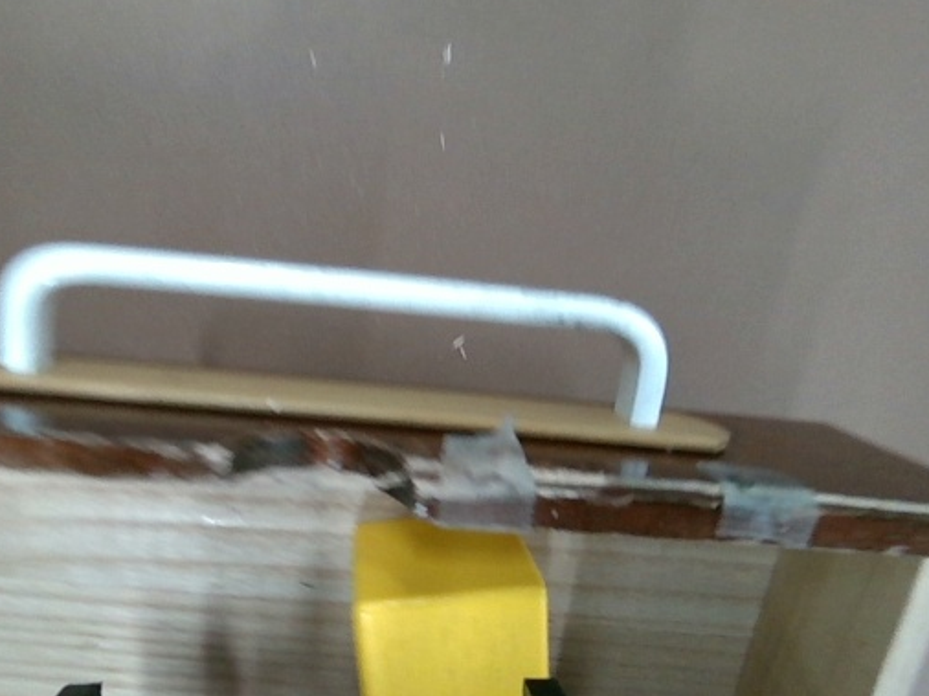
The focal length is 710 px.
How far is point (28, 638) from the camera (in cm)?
23.0
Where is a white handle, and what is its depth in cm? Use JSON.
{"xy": [324, 294], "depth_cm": 16.8}
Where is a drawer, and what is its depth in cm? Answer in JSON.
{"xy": [103, 599], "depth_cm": 22.6}
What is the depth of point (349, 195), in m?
0.30
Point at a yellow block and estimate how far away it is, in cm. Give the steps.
Pixel: (448, 634)
Opposite edges: (355, 637), (549, 637)
Size in the image = 549 - 355 = 194 px
True size ~ 4.6 cm
Depth = focal length * true size / size in the image = 710 * 4.6 / 194 = 16.8 cm
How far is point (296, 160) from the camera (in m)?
0.30
